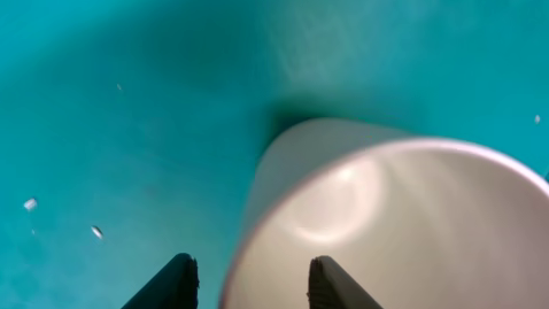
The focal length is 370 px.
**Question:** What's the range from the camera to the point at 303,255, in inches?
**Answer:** 6.3 inches.

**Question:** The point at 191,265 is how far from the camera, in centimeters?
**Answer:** 9.0 centimeters.

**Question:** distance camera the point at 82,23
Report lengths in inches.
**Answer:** 5.4 inches.

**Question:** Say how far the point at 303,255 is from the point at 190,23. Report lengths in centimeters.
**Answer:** 10.5 centimeters.

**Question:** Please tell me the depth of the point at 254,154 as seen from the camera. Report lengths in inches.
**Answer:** 6.1 inches.

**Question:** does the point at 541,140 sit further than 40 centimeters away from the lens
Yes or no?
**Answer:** No.

